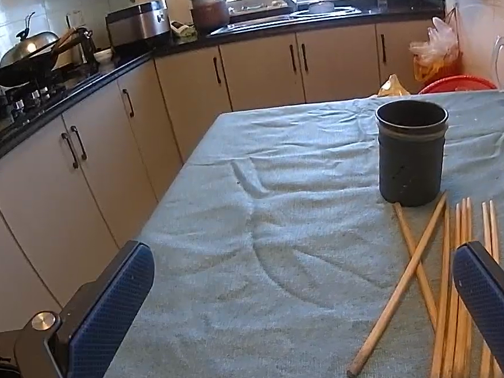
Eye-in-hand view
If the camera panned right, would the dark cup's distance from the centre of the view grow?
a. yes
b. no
b. no
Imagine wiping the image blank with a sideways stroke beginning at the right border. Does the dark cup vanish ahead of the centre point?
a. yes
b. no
a. yes
